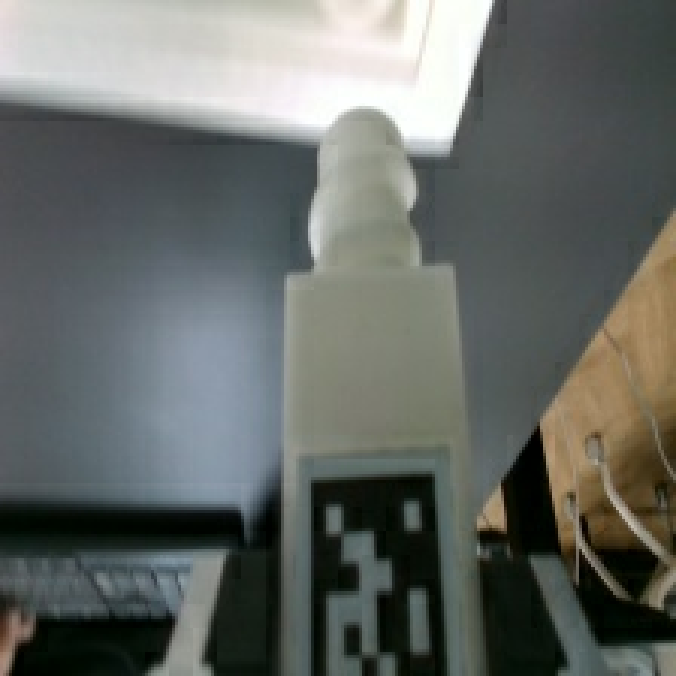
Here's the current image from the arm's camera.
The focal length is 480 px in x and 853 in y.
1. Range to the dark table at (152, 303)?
Roughly 0.284 m.
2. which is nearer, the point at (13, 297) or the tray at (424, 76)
The tray at (424, 76).
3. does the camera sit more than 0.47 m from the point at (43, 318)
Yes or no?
No.
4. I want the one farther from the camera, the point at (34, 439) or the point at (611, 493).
The point at (611, 493).
